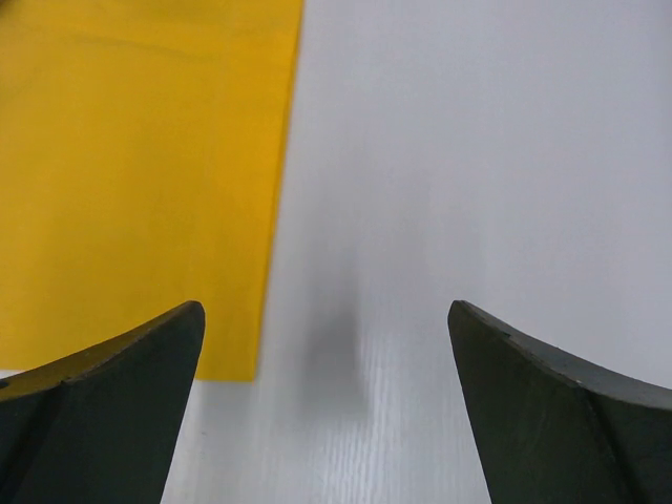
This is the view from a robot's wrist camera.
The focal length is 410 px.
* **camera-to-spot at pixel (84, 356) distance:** 4 inches.
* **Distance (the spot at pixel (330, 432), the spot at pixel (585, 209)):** 9 inches.
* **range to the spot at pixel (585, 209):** 11 inches.
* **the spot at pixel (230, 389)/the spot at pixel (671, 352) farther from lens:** The spot at pixel (671, 352).
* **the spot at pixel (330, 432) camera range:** 9 inches.
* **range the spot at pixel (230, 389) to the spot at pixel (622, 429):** 8 inches.
